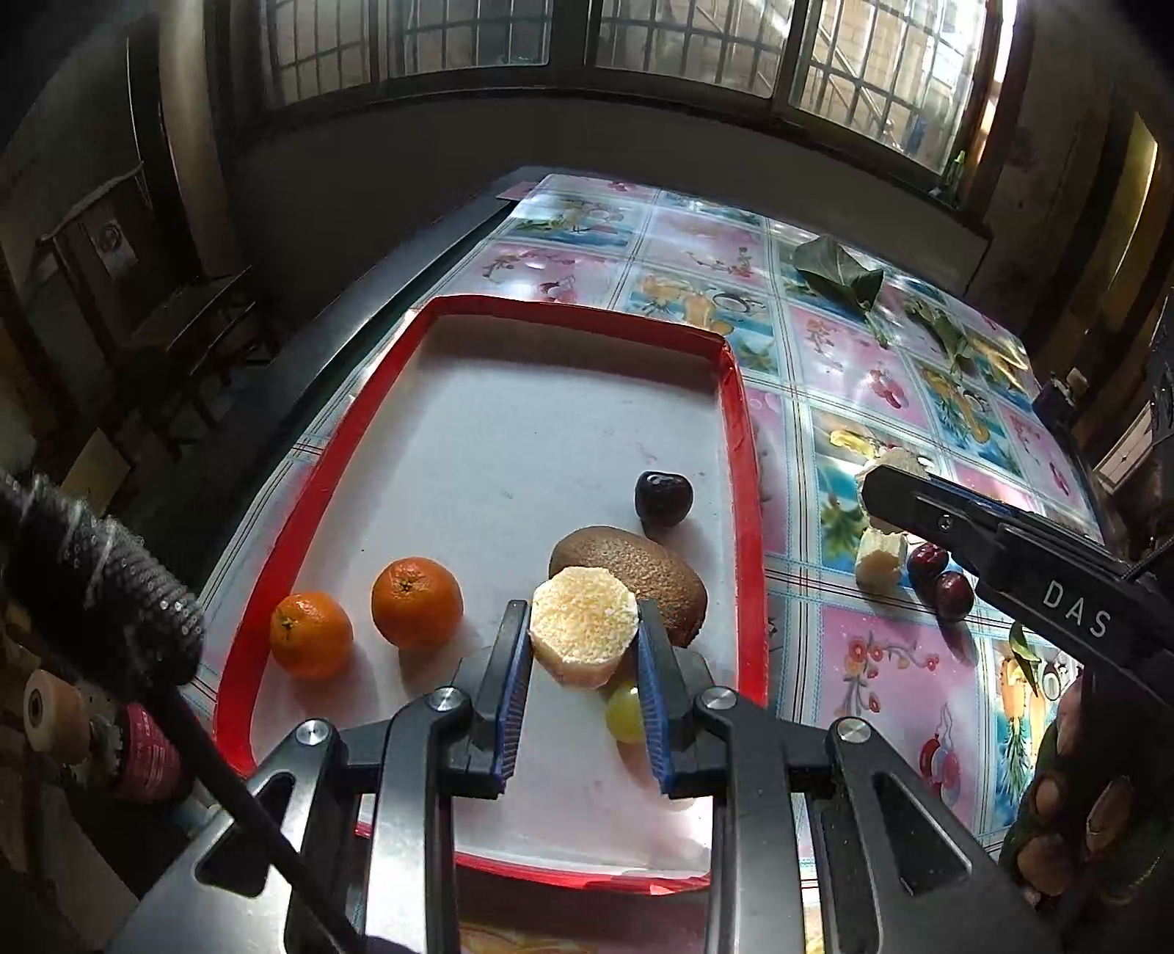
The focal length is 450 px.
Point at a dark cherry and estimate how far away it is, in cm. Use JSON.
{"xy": [662, 497], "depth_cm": 20.4}
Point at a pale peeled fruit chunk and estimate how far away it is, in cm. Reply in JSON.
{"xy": [584, 624], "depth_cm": 10.7}
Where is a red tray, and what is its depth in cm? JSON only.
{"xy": [749, 470], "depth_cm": 21.0}
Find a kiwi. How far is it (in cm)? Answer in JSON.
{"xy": [639, 569], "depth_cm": 15.8}
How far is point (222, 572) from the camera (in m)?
0.181
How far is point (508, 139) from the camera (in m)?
1.000
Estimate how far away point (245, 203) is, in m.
1.105
